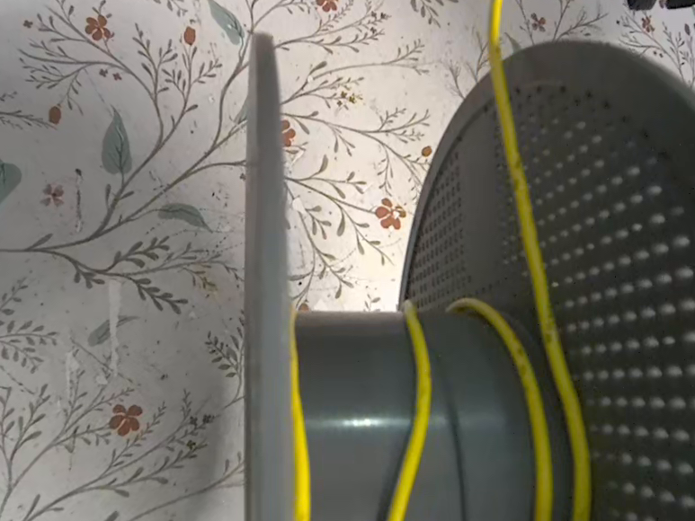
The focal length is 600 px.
[INFO] which nearer the surface at (592, 22) or the surface at (161, 104): The surface at (161, 104).
[INFO] which nearer the surface at (145, 110) or the surface at (318, 66): The surface at (145, 110).
[INFO] estimated depth of the surface at (125, 206): 11.1 inches.
[INFO] the surface at (35, 82) observed depth: 10.8 inches.
[INFO] the surface at (88, 369) distance from lens: 10.1 inches.
